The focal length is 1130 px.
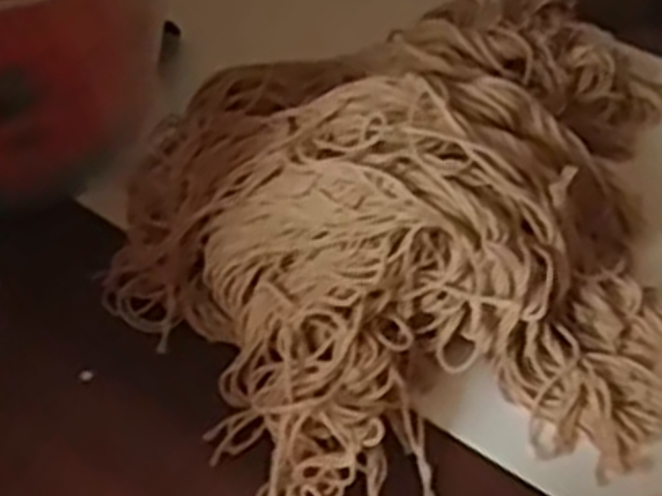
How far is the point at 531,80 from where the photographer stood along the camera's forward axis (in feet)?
2.070

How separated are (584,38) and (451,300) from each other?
0.241m

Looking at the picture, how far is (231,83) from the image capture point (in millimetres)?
582

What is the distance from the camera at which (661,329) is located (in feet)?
1.795

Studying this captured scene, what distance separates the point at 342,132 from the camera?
53.0 centimetres

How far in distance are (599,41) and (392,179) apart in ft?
0.804

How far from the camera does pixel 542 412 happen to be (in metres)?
0.509

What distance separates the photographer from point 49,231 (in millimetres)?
600

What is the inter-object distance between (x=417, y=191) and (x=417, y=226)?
15 mm

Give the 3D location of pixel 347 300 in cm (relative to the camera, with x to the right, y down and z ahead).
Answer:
(0.7, 2.2, 48.3)

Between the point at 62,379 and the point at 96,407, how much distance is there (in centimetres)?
2.7

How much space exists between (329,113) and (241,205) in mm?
62

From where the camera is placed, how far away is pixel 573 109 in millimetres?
634

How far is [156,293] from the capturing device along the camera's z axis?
0.549 m

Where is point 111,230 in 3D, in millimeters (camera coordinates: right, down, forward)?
(-118, -10, 603)

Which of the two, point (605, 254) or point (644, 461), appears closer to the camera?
point (644, 461)

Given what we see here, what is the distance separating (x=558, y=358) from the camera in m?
0.523

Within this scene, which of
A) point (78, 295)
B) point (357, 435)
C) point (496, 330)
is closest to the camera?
point (357, 435)

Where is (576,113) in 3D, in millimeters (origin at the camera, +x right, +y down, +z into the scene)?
(136, -75, 634)

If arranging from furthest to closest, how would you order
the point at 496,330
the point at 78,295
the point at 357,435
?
the point at 78,295 → the point at 496,330 → the point at 357,435

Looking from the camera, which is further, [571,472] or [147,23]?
[147,23]

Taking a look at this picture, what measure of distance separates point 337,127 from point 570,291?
13.3cm
